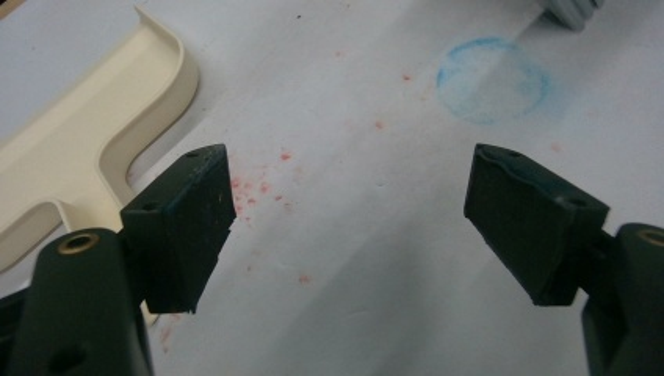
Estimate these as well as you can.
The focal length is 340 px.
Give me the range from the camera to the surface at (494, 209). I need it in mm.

87 millimetres.

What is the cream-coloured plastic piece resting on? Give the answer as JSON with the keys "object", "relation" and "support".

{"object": "cream plastic piece", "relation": "on", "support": "white surface"}

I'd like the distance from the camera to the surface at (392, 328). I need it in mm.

118 millimetres.

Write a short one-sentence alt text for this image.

A robot gripper's dark fingers hover over a stained white surface with a curved plastic piece at the left.

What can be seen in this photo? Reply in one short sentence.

A cream plastic piece, a grey object at the top edge, two dark gripper fingers, and a white surface with red specks and a blue ring-shaped mark.

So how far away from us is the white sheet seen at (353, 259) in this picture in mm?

132 millimetres.

